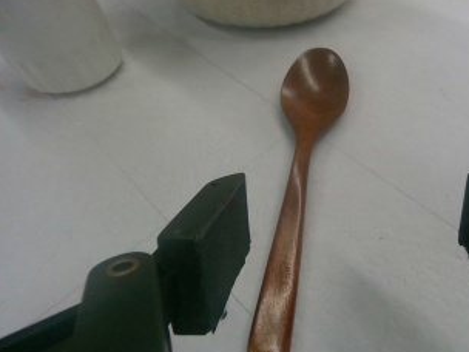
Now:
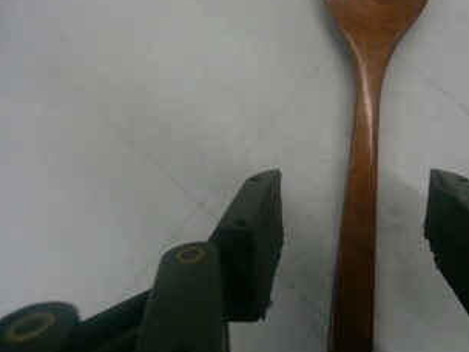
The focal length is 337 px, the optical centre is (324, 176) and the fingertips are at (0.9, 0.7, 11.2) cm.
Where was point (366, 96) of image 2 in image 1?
[300, 151]
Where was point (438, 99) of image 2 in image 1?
[353, 165]
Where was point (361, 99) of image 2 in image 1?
[297, 154]
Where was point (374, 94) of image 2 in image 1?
[306, 151]
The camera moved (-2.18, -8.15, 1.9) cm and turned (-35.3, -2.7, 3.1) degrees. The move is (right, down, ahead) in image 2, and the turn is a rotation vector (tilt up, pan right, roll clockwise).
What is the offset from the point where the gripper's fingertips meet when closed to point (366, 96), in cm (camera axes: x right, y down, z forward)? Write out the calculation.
Same point in image 1: (300, 151)
Lens distortion: small
Without the rotation = (300, 151) rotated by (35.3, 2.7, -3.1) degrees = (303, -100)
Parallax in y = -100 - 96 = -196 px
Pixels from centre = -100 - 176 = -276 px
Depth = (focal length * move down - pixels from centre * move ahead) / parallax = (337 * (-8.15) - (-276) * 1.9) / (-196) = (-2746.55 - (-524.4)) / (-196) = -2222.15 / (-196) = 11.3 cm
Right of the camera = (x - centre x) * depth / focal length = (366 - 324) * 11.3 / 337 = 1.4 cm
Down from the camera = (y - centre y) * depth / focal length = (96 - 176) * 11.3 / 337 = -2.7 cm
From the fingertips = (right, down, depth) - fingertips = (1.4, -2.7, 11.3) - (0.9, 0.7, 11.2) = (0.5, -3.4, 0.1) cm
Would closing now pinch that exact spot? no
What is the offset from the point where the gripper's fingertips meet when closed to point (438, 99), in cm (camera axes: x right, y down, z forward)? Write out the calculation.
Same point in image 1: (353, 165)
Lens distortion: small
Without the rotation = (353, 165) rotated by (35.3, 2.7, -3.1) degrees = (372, -83)
Parallax in y = -83 - 99 = -182 px
Pixels from centre = -83 - 176 = -259 px
Depth = (focal length * move down - pixels from centre * move ahead) / parallax = (337 * (-8.15) - (-259) * 1.9) / (-182) = (-2746.55 - (-492.1)) / (-182) = -2254.45 / (-182) = 12.4 cm
Right of the camera = (x - centre x) * depth / focal length = (438 - 324) * 12.4 / 337 = 4.2 cm
Down from the camera = (y - centre y) * depth / focal length = (99 - 176) * 12.4 / 337 = -2.8 cm
From the fingertips = (right, down, depth) - fingertips = (4.2, -2.8, 12.4) - (0.9, 0.7, 11.2) = (3.3, -3.5, 1.2) cm
Would closing now pinch that exact spot? no
